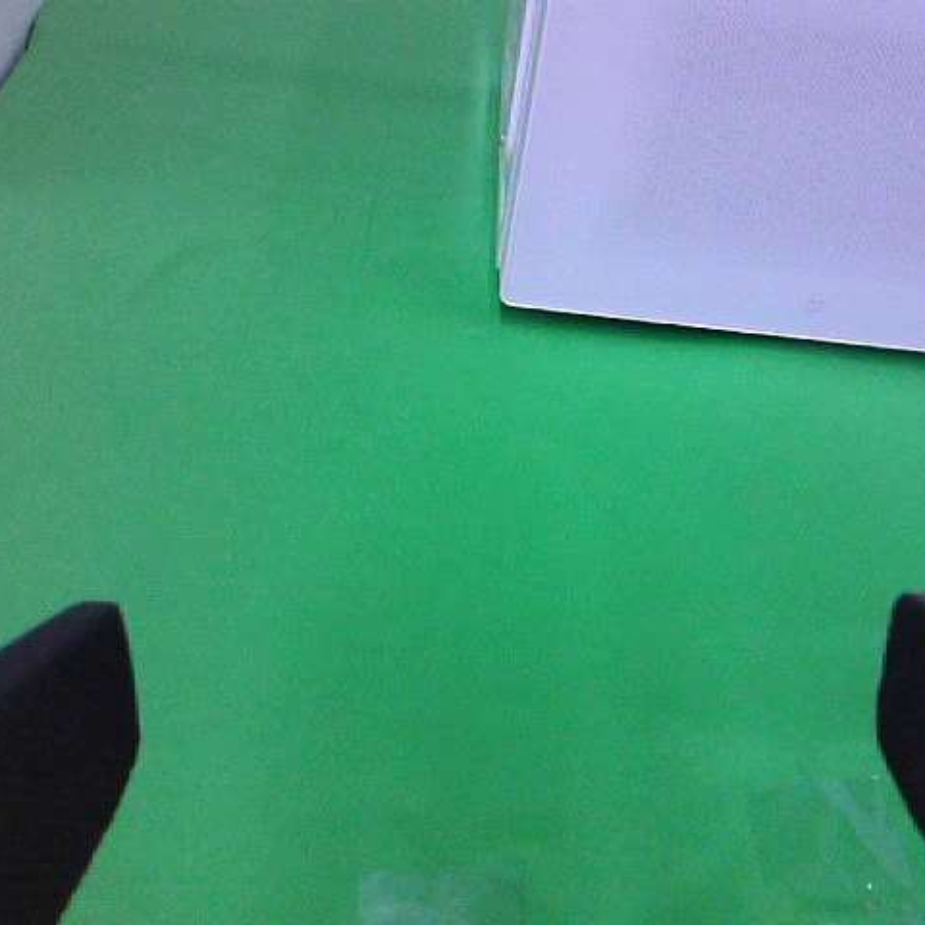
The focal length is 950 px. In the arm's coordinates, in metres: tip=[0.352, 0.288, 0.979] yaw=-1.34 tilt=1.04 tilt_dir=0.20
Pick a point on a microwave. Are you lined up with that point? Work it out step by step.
Microwave: at (825, 174)
Going straight down, the gripper lands at: (467, 917)
Offset right in the picture ≈ 0.111 m
Offset up in the picture ≈ 0.214 m
Picture right, in the arm's axes = (cos(yaw), sin(yaw)) = (cos(-1.34), sin(-1.34)) = (0.229, -0.973)
Picture up, in the arm's axes = (-sin(yaw), cos(yaw)) = (0.973, 0.229)
Move = offset right * picture right + offset up * picture up = 0.111 * (0.229, -0.973) + 0.214 * (0.973, 0.229) = (0.234, -0.059) m
New position = tip + move = (0.352, 0.288) + (0.234, -0.059) = (0.586, 0.229) m
Length of the move = sqrt(0.234^2 + (-0.059)^2) = 0.241 m
Lined up (within 0.02 m)? 0.241 >= 0.02, so no
